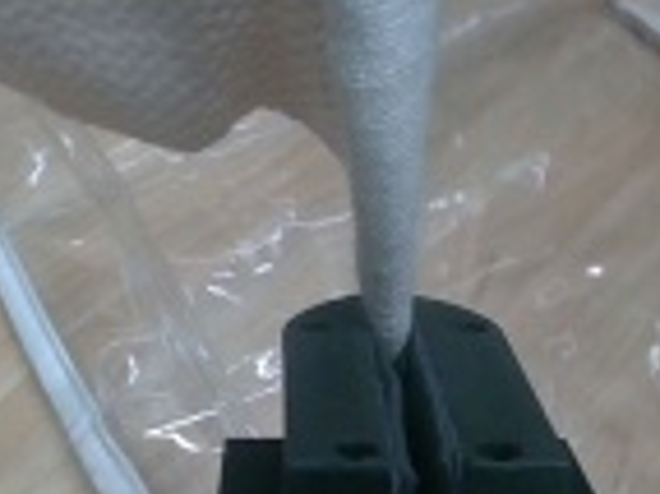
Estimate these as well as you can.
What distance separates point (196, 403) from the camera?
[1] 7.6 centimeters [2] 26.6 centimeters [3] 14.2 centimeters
2
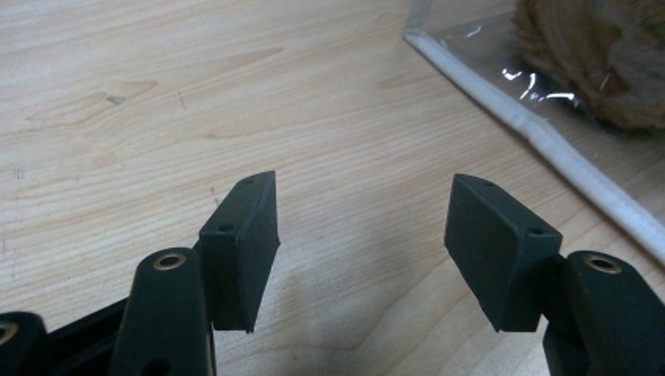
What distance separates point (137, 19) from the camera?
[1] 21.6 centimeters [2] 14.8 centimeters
1
